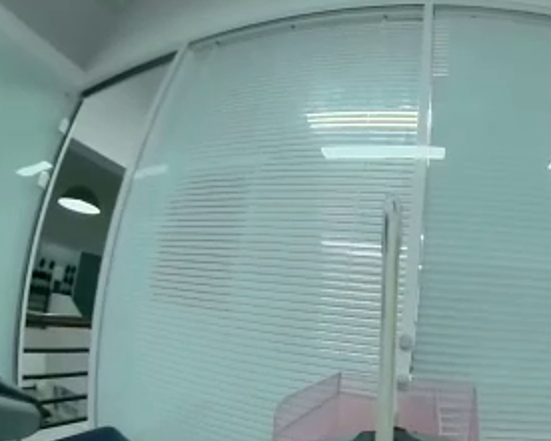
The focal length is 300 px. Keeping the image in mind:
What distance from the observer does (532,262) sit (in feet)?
1.806

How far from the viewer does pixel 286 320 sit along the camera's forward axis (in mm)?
801

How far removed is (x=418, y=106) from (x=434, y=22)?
1.510 feet

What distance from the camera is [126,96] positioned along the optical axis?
2.120m

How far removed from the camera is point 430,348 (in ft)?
1.961

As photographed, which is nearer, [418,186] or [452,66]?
[418,186]

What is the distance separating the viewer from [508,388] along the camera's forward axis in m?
0.476

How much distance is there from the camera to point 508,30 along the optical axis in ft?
2.757

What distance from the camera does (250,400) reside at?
30.17 inches

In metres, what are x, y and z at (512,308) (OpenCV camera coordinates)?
(0.546, 0.199, 0.538)

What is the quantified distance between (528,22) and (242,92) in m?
1.163

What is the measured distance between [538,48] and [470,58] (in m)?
0.277

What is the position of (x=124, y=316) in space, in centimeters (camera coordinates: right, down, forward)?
(-56.3, 32.3, 109.2)

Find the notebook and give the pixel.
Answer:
[392,362]

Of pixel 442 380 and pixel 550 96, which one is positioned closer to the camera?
pixel 442 380

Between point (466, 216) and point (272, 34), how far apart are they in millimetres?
1184

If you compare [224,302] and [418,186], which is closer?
[418,186]

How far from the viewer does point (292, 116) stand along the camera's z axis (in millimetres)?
1072
